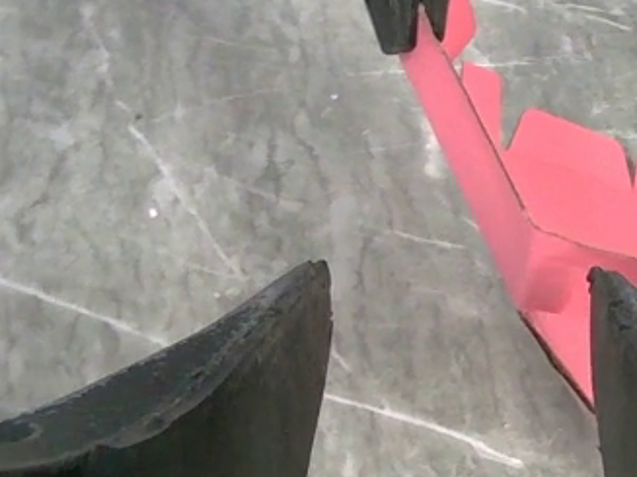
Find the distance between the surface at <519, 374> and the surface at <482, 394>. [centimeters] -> roughly 1.7 cm
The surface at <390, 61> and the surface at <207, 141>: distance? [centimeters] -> roughly 9.4 cm
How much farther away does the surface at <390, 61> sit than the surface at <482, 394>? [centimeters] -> roughly 7.4 cm
